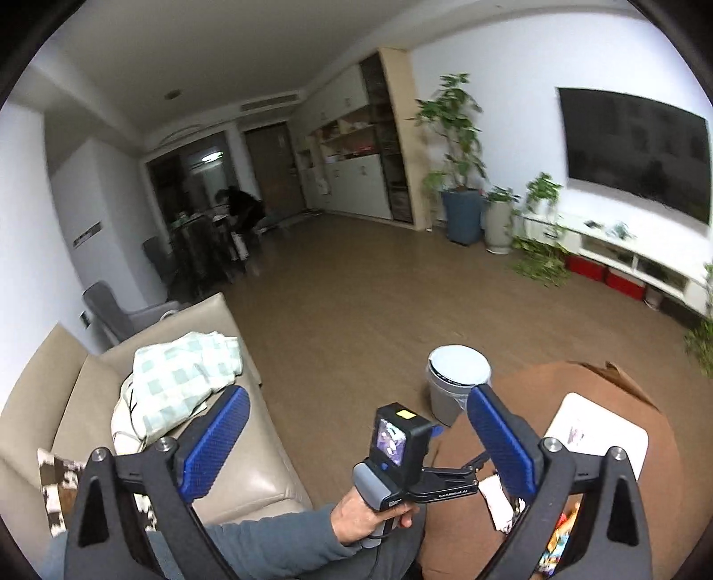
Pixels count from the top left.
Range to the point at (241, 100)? About 3.52 m from the camera.
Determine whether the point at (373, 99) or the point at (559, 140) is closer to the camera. The point at (559, 140) is the nearer one.
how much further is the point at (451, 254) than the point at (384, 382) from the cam Estimated 1.07 m.
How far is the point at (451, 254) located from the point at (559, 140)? Best guess: 1.55 m.
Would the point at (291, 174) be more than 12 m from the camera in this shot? no
